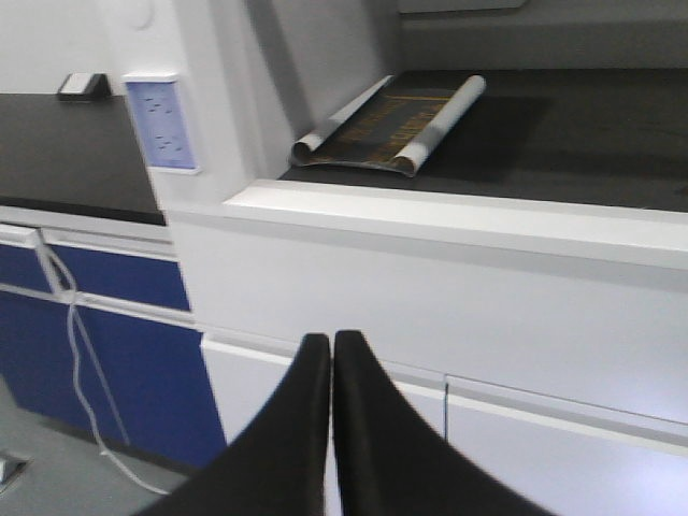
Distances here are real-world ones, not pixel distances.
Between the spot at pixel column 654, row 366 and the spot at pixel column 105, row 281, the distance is 0.896 meters.
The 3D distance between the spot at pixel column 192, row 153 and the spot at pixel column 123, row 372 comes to 0.740 meters.
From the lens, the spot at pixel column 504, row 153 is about 0.737 meters away.
